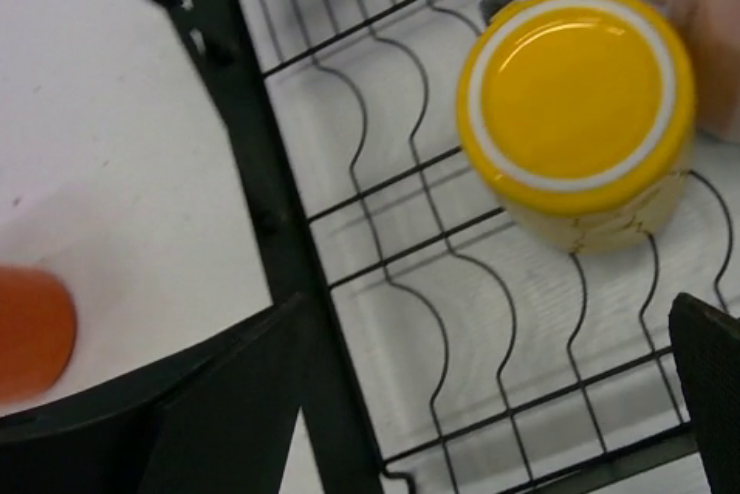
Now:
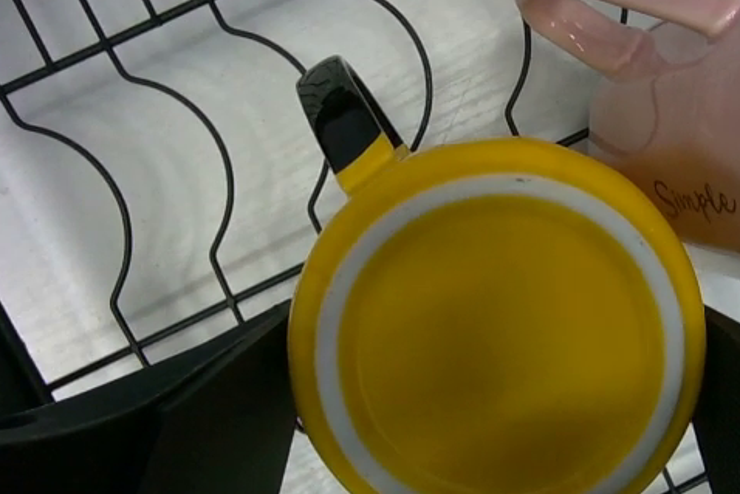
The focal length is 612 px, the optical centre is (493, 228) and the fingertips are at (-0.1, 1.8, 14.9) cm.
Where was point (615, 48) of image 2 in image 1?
out of view
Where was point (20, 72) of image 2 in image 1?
[322, 39]
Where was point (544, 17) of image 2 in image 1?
out of view
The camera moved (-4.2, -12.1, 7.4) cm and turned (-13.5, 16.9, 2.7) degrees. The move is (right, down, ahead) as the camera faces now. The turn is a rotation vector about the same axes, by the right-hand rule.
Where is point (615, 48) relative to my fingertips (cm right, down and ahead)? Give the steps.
Same point in image 1: out of view, so can't triangulate
Depth ≈ 17.1 cm
Right of the camera = (x - centre x) * depth / focal length = (615 - 493) * 17.1 / 612 = 3.4 cm
Down from the camera = (y - centre y) * depth / focal length = (48 - 228) * 17.1 / 612 = -5.0 cm
From the fingertips = (right, down, depth) - fingertips = (3.4, -5.0, 17.1) - (-0.1, 1.8, 14.9) = (3.5, -6.8, 2.2) cm
Would the fingertips close on that exact spot? no
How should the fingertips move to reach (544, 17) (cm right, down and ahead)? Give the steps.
Same point in image 1: out of view, so can't triangulate
Depth ≈ 17.4 cm
Right of the camera = (x - centre x) * depth / focal length = (544 - 493) * 17.4 / 612 = 1.4 cm
Down from the camera = (y - centre y) * depth / focal length = (17 - 228) * 17.4 / 612 = -6.0 cm
From the fingertips = (right, down, depth) - fingertips = (1.4, -6.0, 17.4) - (-0.1, 1.8, 14.9) = (1.5, -7.8, 2.5) cm
Would the fingertips close on that exact spot? no
